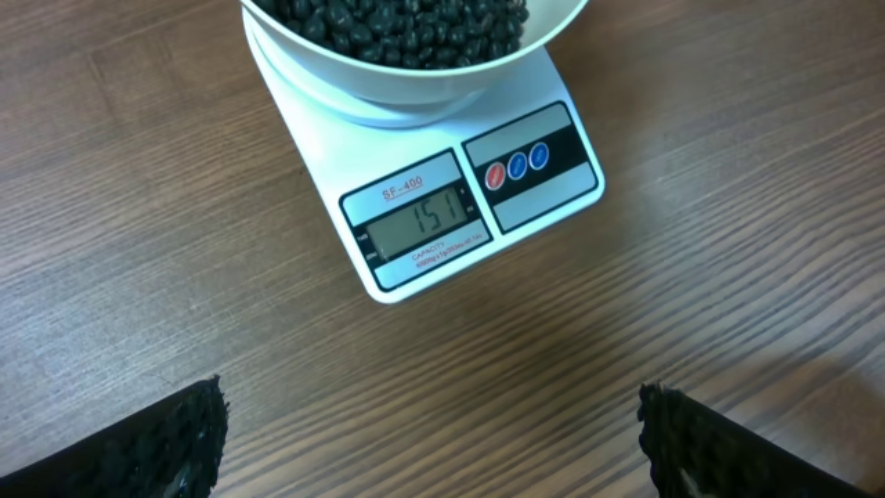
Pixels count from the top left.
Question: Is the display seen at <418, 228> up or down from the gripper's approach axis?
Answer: Down.

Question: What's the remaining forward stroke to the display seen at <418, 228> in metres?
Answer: About 0.149 m.

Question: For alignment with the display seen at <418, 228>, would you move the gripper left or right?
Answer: Left.

